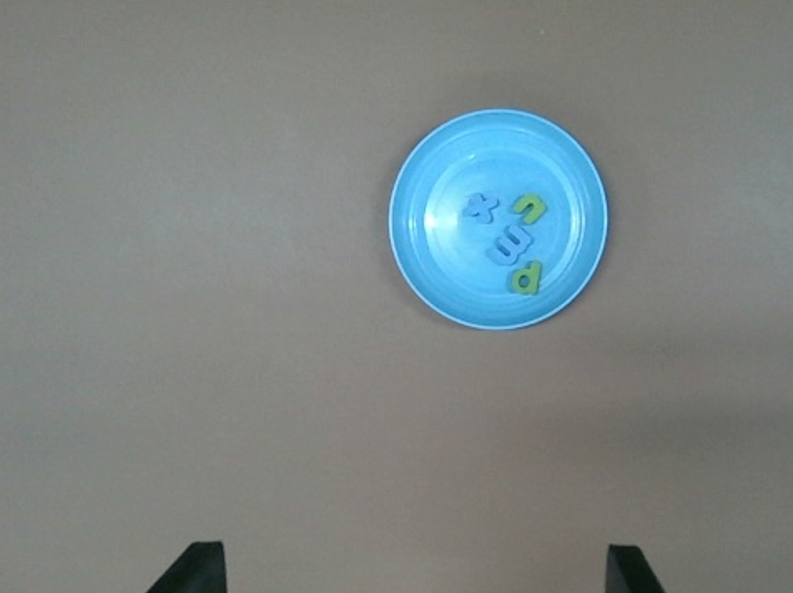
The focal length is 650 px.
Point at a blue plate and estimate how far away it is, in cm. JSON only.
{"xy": [418, 256], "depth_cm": 60.6}
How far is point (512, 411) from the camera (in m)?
0.634
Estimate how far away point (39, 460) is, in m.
0.657
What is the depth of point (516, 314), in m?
0.606
